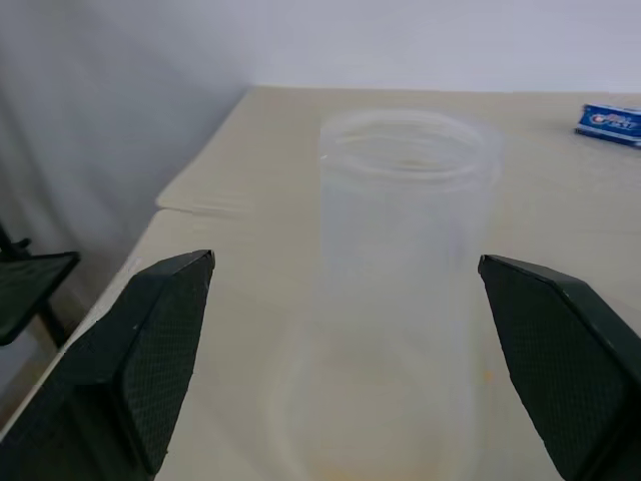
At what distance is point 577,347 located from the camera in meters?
0.07

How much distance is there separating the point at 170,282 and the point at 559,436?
76 mm

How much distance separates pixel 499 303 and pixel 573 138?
420 mm

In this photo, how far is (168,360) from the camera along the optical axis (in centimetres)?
7.1

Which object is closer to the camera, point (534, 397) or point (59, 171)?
point (534, 397)

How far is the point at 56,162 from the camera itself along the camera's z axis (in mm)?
782

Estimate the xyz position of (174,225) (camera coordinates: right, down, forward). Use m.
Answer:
(-0.110, -0.012, 0.297)

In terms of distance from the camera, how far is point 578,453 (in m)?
0.07

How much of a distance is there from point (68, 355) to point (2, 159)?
0.98 m

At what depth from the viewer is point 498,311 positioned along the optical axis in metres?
0.09

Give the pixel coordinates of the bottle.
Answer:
(401, 301)

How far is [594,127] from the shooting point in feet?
1.43

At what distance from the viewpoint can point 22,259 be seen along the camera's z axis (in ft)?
2.29

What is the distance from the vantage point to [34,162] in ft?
2.59

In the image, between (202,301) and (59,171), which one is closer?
(202,301)

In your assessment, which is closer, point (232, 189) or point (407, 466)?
point (407, 466)

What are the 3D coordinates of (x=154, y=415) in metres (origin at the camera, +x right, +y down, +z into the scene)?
(-0.028, 0.029, 0.066)
